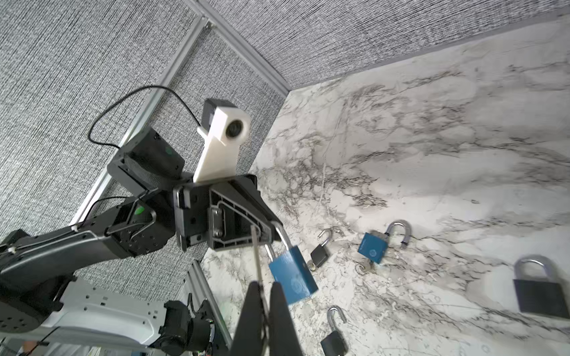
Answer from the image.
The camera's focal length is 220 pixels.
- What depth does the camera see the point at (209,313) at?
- 23.4 in.
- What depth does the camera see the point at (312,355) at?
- 14.8 in.
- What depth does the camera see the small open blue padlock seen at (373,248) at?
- 14.5 in.
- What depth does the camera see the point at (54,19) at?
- 20.9 in.
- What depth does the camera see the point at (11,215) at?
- 21.5 in.
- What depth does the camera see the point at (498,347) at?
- 9.8 in.
